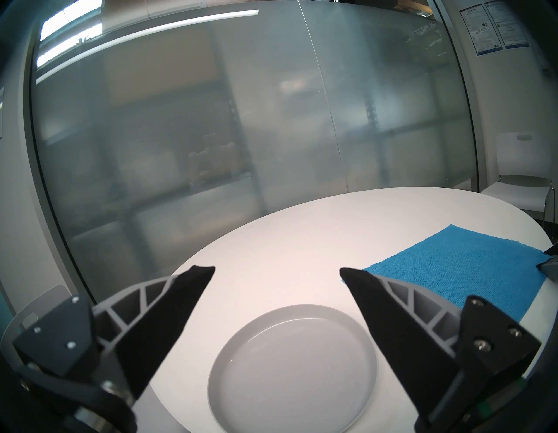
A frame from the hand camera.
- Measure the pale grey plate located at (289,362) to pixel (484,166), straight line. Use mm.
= 2167
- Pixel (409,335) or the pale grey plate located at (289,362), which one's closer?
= pixel (409,335)
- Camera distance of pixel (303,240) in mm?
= 561
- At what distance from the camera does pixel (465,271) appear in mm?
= 276
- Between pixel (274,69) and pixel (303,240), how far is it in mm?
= 833
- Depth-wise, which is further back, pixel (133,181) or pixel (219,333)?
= pixel (133,181)
